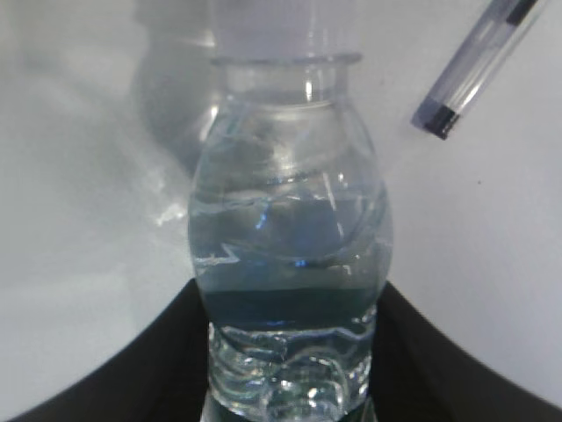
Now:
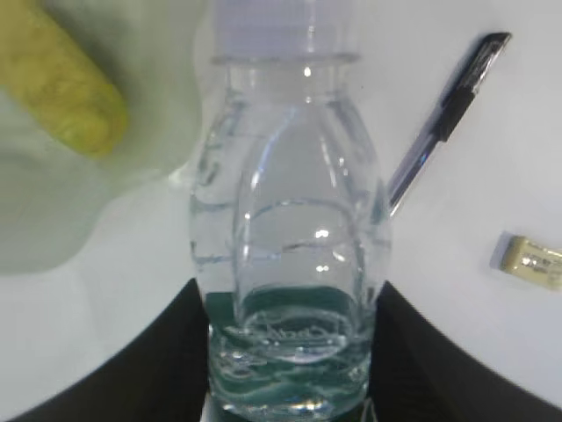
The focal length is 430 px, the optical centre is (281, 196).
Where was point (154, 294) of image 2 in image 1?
[89, 193]
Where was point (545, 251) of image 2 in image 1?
out of view
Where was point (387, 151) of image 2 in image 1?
out of view
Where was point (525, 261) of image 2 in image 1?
out of view
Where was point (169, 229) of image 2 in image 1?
[92, 76]
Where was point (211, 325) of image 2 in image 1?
on the gripper
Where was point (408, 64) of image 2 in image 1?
out of view
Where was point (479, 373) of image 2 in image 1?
on the gripper
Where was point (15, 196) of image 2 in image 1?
out of view
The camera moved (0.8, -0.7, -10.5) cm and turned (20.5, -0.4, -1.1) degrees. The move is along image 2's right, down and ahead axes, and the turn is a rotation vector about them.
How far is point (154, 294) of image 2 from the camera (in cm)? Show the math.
Same point in image 1: (89, 193)
Lens distortion: small
With the camera's turn undone = (89, 193) rotated by (-20.5, 0.4, 1.1) degrees = (79, 349)
Disparity in x = 79 - 154 = -75 px
Pixels from centre = 79 - 281 = -202 px
Depth = (focal length × move right - pixels from centre × move ahead) / disparity = (430 × 0.8 - (-202) × (-10.5)) / (-75) = (344 - 2121) / (-75) = -1777 / (-75) = 23.7 cm
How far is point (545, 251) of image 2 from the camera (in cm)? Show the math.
Same point in image 1: out of view, so can't triangulate
Estimated depth ≈ 24.5 cm
